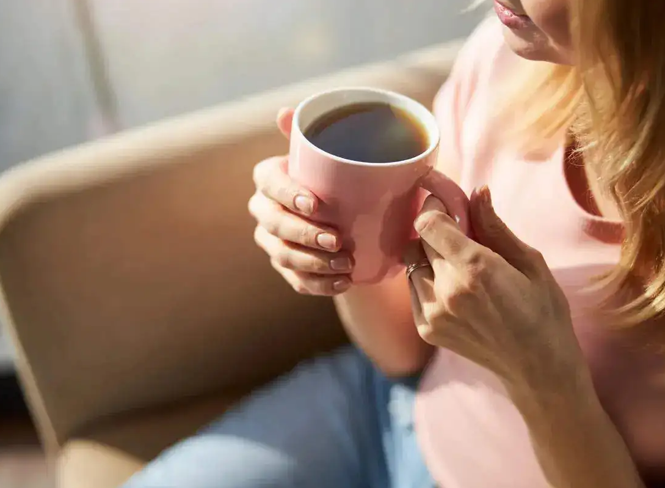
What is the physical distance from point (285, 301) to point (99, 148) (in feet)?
1.01

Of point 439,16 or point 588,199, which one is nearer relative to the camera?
point 588,199

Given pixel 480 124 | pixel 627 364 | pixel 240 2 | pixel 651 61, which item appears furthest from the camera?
pixel 240 2

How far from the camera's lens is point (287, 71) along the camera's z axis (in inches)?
49.4

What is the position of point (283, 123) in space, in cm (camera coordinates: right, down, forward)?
(-4, -11, 61)

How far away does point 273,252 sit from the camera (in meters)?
0.61

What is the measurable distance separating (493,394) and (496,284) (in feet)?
0.69

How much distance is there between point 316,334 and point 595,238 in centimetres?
47

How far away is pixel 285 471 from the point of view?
2.46 ft

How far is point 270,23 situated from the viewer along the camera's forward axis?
1.18 metres

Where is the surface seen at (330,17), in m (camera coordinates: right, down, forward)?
(0.00, -0.39, 1.17)

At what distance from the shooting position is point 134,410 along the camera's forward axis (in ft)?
2.93

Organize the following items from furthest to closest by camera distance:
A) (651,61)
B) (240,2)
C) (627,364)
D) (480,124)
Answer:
(240,2), (480,124), (627,364), (651,61)

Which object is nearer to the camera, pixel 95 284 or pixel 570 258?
pixel 570 258

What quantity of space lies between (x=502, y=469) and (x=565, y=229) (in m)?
0.24

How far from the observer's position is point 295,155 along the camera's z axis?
52cm

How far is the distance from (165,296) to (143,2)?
0.57 m

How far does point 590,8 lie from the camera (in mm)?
442

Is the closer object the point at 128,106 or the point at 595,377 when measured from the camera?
the point at 595,377

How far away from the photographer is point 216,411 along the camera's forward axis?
36.3 inches

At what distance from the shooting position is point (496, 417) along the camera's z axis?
0.66m

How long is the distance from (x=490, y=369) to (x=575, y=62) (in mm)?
247

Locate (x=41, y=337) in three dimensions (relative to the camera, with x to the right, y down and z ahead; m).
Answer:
(-0.34, 0.11, 0.79)
